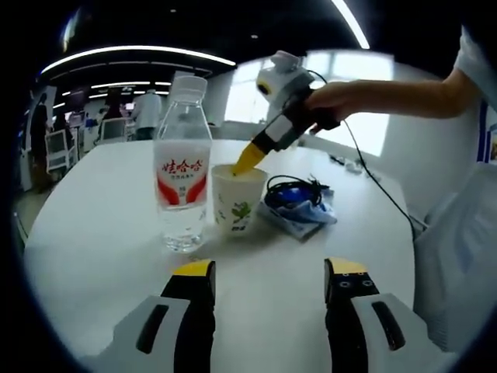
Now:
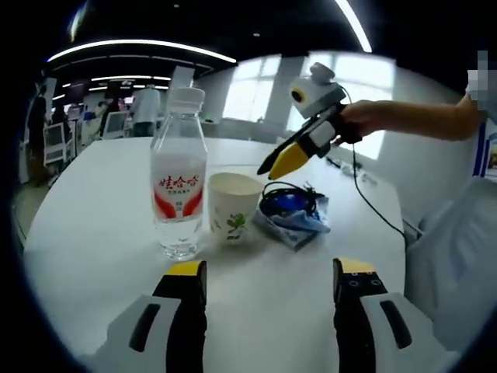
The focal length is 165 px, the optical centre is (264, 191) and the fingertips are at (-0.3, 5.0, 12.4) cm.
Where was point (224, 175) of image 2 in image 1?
[227, 166]
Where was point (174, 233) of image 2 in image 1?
[178, 221]
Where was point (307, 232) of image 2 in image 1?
[313, 224]
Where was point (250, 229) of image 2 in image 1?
[255, 220]
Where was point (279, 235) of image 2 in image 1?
[285, 227]
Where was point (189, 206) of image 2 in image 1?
[193, 191]
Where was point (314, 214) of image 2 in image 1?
[320, 206]
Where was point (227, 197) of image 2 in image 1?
[230, 185]
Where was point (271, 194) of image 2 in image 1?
[275, 188]
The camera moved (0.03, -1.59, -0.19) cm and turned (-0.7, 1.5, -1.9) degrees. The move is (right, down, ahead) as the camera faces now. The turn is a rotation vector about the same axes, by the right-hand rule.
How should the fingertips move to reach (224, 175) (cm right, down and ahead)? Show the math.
Match in image 1: (227, 166)
Lens distortion: small
Corrected for the turn = (227, 166) rotated by (0.7, -1.5, 1.9) degrees = (223, 162)
Parallax in y = 162 - 175 = -13 px
Pixels from centre = 162 - 191 = -29 px
Depth = (focal length * move down - pixels from centre * move ahead) / parallax = (165 * (-1.59) - (-29) * (-0.19)) / (-13) = (-262.35 - 5.51) / (-13) = -267.86 / (-13) = 20.6 cm
Right of the camera = (x - centre x) * depth / focal length = (224 - 264) * 20.6 / 165 = -5.0 cm
Down from the camera = (y - centre y) * depth / focal length = (175 - 191) * 20.6 / 165 = -2.0 cm
From the fingertips = (right, down, depth) - fingertips = (-5.0, -2.0, 20.6) - (-0.3, 5.0, 12.4) = (-4.7, -7.0, 8.2) cm
Between the fingers? no
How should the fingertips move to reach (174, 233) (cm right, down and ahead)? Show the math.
Match in image 1: (178, 221)
Lens distortion: too large to triangulate
Depth by eye ~ 13.8 cm
Right of the camera ~ -8.7 cm
Down from the camera ~ 4.0 cm
From the fingertips = (right, down, depth) - fingertips = (-8.7, 4.0, 13.8) - (-0.3, 5.0, 12.4) = (-8.4, -1.0, 1.4) cm
Between the fingers? no
